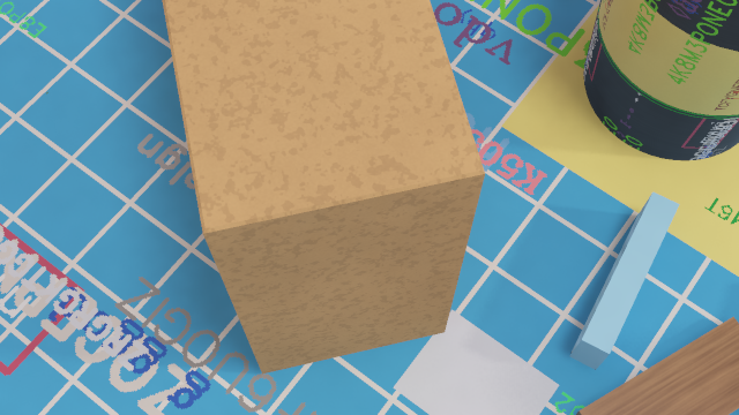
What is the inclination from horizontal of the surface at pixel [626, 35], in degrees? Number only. 87
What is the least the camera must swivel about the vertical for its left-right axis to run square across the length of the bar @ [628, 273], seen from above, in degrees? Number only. 29
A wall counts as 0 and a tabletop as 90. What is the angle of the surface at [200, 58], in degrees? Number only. 90
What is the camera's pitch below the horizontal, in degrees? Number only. 66
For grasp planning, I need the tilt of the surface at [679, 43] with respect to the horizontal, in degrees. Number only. 87
